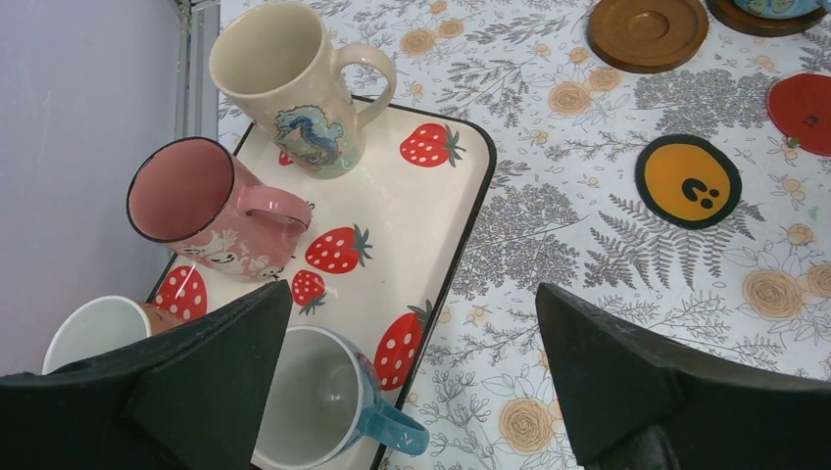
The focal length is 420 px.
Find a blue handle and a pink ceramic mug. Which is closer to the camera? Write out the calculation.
Blue handle: at (393, 428), depth ≈ 25.1 cm
Pink ceramic mug: at (229, 220), depth ≈ 30.1 cm
Comparison: 25.1 < 30.1
Closer: blue handle
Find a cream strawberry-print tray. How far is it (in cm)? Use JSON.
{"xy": [367, 273], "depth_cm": 38.3}
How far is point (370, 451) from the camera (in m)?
0.33
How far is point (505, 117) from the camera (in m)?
0.42
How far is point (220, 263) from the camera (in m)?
0.34
